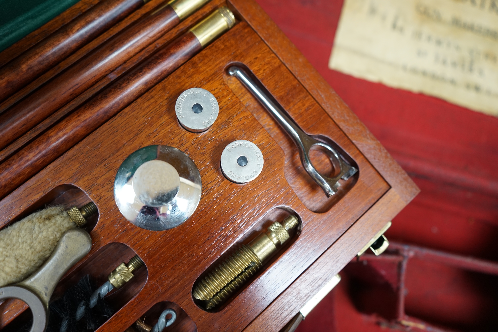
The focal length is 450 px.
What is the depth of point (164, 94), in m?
0.254
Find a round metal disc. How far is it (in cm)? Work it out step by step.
Position in the image: (158, 187)
Endpoints: (115, 199), (199, 175)
Span in the image = sqrt((199 - 115)**2 + (199 - 175)**2) = 87 px
True span ~ 4.6 cm
Depth = focal length * true span / span in the image = 450 * 4.6 / 87 = 23.8 cm
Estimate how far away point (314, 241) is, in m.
0.259
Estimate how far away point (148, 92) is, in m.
0.253
